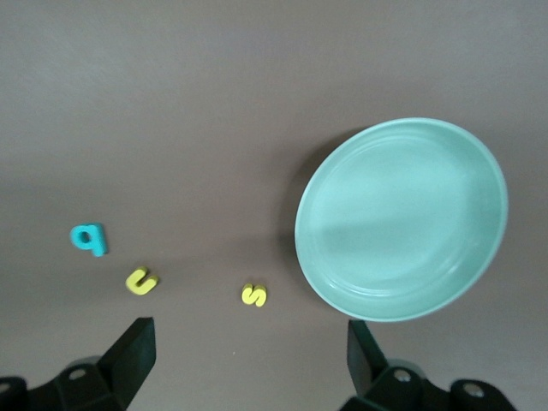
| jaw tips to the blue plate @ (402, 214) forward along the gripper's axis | 16.2 cm. |
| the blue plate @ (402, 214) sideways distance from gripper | 13.6 cm right. |
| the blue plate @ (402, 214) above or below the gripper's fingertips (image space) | Above. |
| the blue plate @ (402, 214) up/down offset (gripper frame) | 3.4 cm up. |
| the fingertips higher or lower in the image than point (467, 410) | Higher. |
